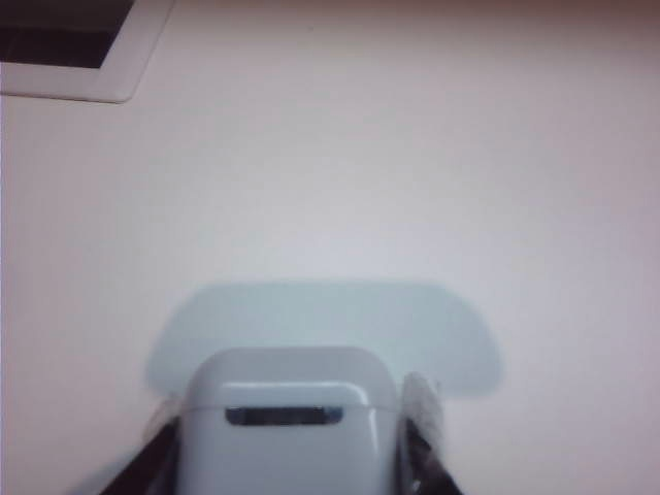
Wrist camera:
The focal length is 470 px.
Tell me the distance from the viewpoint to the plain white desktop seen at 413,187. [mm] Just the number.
136

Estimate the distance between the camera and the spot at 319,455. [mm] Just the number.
87

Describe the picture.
A rounded gray case with a dark slot sits at the bottom edge over a plain whitish surface, casting a soft bluish shadow, with part of a white-framed dark object in the top left corner.

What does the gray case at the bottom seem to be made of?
It seems to be made of smooth plastic.

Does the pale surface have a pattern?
No, it looks plain and smooth, with only a soft shadow on it.

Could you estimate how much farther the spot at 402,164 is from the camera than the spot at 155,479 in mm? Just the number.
63

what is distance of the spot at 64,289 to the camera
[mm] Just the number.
124

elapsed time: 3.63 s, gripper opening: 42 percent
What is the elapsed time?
3.63 s

